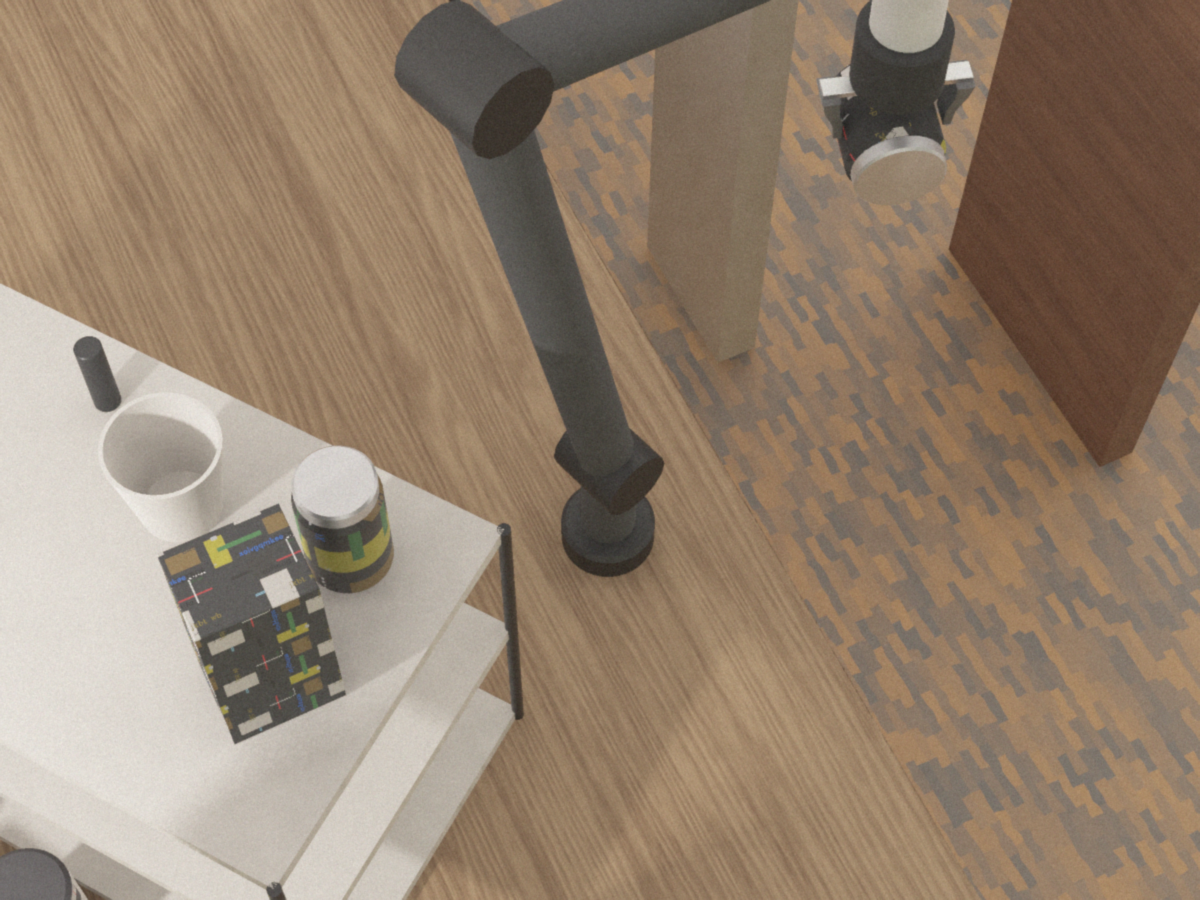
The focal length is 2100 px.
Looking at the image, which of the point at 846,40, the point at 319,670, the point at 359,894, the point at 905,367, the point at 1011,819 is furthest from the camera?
the point at 846,40

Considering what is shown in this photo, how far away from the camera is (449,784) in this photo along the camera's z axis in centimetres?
173.9

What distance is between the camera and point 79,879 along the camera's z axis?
1.697 m

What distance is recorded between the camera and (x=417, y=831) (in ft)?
5.637

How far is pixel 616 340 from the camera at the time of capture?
1974 millimetres

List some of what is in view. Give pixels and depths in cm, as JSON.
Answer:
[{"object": "box", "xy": [255, 622], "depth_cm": 128.3}, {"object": "jar", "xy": [342, 519], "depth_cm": 137.3}]

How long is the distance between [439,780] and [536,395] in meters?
0.389

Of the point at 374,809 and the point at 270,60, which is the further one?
the point at 270,60

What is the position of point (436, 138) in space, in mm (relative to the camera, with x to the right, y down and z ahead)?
(-163, -310, 2092)

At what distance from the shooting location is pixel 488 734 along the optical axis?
1761 mm

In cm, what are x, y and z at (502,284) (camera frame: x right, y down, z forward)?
(-9.3, -15.8, 200.5)

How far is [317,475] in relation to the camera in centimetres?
138.7

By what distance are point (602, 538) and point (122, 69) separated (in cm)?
74.1

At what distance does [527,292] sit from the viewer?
1.412m

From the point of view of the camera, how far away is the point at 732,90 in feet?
8.207

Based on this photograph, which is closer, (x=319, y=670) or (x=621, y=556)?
(x=319, y=670)

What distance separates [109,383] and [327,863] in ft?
1.257

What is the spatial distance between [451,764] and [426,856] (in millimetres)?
81
